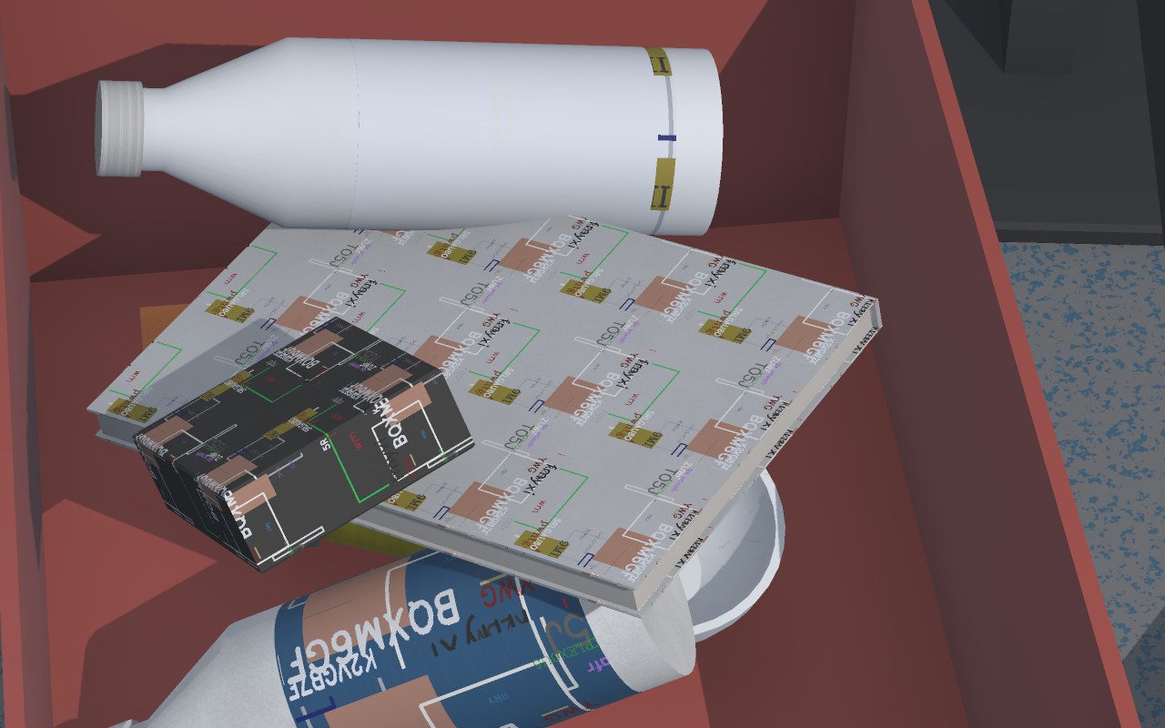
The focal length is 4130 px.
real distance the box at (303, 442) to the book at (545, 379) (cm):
11
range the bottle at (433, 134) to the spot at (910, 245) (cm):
17
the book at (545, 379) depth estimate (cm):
125
